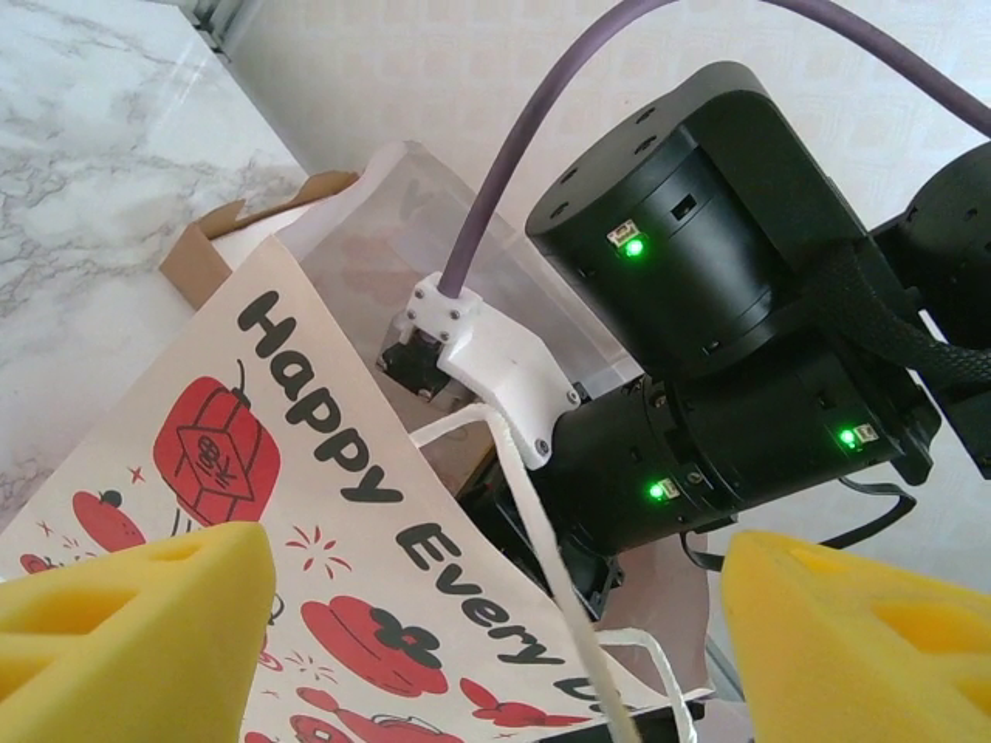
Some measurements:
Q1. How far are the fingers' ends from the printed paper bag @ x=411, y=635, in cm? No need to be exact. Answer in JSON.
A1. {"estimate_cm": 13}

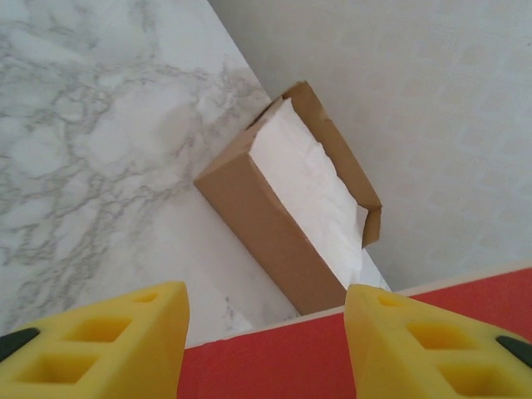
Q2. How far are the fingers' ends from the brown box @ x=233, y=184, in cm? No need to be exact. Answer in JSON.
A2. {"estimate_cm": 15}

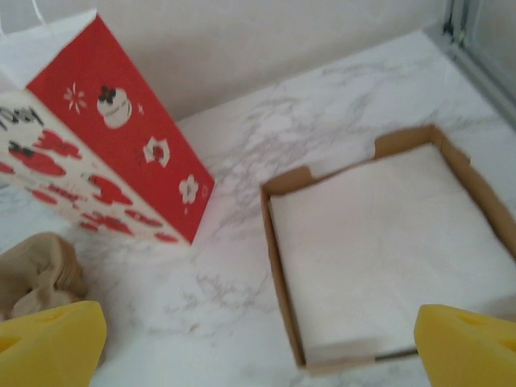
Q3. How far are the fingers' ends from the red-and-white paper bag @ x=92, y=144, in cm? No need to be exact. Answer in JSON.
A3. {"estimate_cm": 26}

